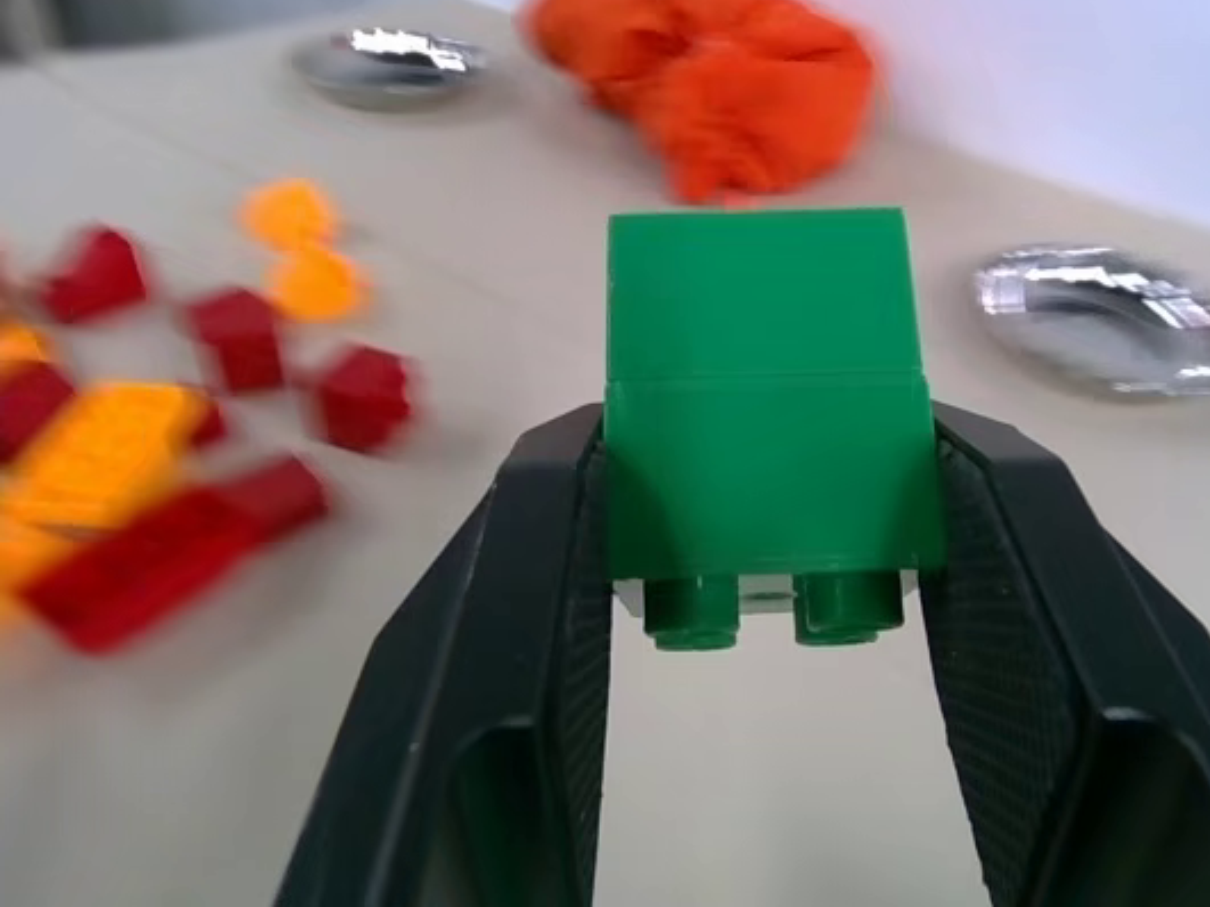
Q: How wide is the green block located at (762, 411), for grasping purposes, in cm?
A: Approx. 3.2 cm.
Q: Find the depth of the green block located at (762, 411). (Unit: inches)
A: Approx. 3.5 in.
